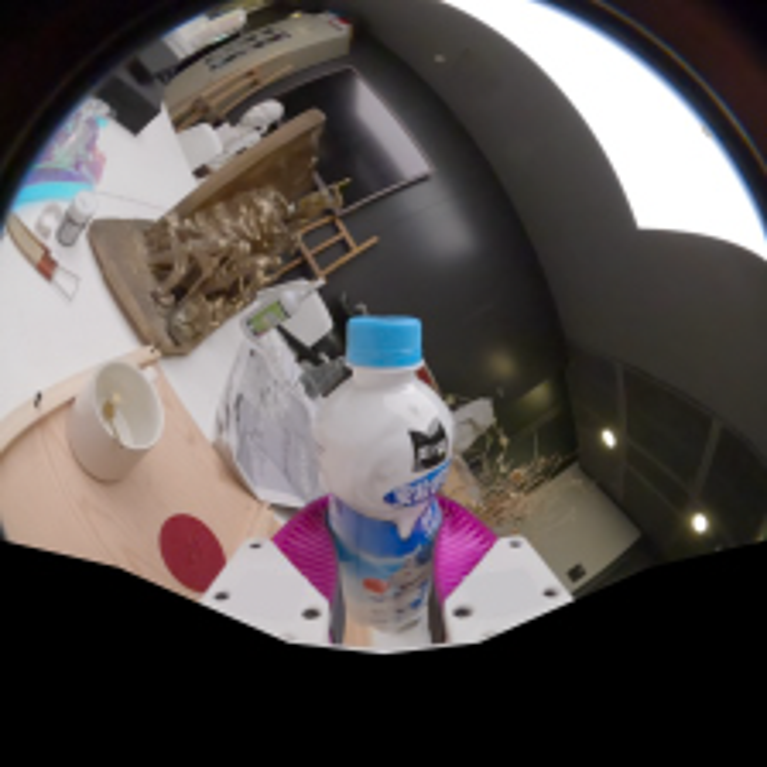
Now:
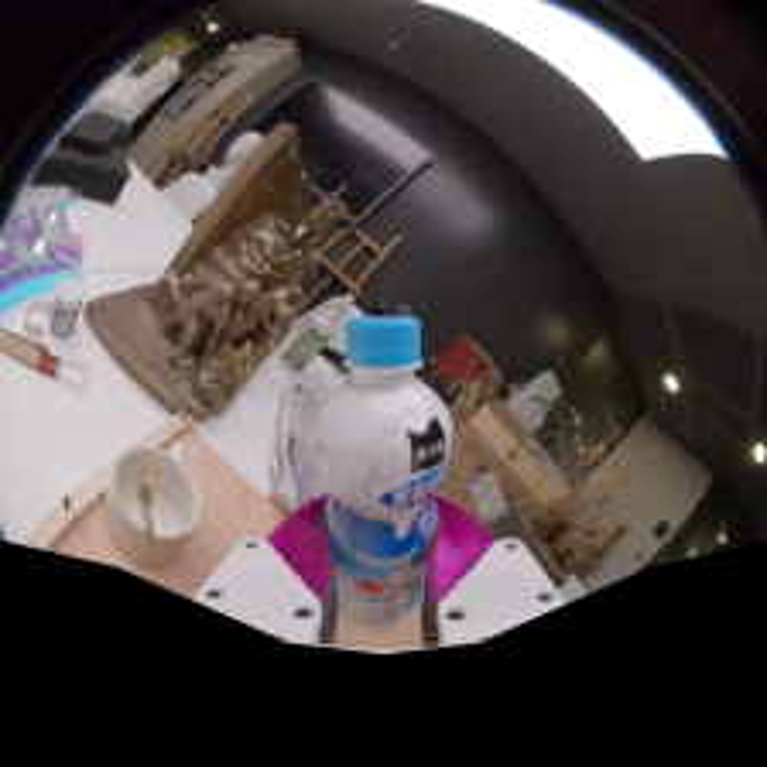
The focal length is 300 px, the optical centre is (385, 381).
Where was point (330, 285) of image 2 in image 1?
[298, 267]
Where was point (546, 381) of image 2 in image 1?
[481, 408]
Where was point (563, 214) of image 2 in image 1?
[541, 256]
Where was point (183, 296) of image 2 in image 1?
[177, 239]
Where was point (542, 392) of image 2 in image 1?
[476, 417]
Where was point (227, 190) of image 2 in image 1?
[246, 154]
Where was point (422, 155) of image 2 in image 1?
[424, 168]
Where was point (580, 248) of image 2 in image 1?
[548, 291]
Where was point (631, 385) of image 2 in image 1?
[567, 430]
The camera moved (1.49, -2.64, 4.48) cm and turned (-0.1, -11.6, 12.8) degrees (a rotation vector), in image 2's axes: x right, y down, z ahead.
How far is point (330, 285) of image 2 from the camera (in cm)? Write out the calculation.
In image 1: (298, 267)
Lens distortion: too large to triangulate
Depth ≈ 227.2 cm
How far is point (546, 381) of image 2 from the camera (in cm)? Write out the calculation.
In image 1: (481, 408)
Lens distortion: too large to triangulate
Depth ≈ 212.0 cm
